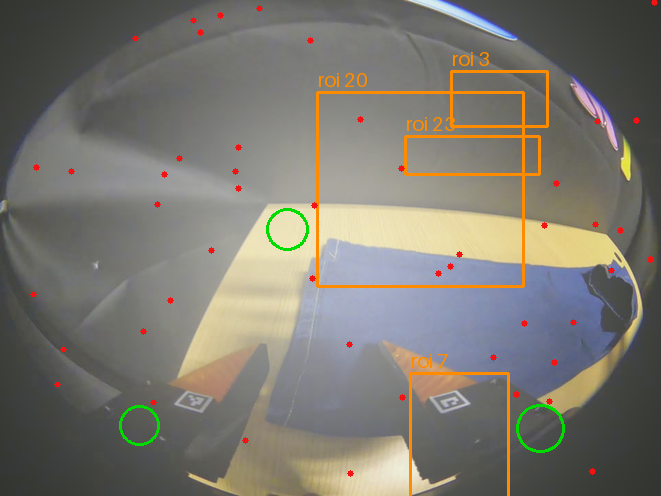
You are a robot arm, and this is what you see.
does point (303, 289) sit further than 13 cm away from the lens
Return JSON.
{"result": true}

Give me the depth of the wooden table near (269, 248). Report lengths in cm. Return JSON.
{"result_cm": 25.2}

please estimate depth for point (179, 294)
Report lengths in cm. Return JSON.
{"result_cm": 27.9}

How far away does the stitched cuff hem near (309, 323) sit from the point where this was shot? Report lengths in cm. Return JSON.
{"result_cm": 16.4}

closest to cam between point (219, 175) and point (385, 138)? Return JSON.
{"result": "point (385, 138)"}

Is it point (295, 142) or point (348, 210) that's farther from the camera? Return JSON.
{"result": "point (348, 210)"}

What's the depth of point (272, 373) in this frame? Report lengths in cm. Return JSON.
{"result_cm": 13.4}

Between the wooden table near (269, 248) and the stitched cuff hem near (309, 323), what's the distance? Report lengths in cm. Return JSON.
{"result_cm": 12.4}

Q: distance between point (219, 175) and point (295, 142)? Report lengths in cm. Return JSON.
{"result_cm": 11.7}

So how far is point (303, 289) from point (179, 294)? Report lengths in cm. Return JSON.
{"result_cm": 23.3}

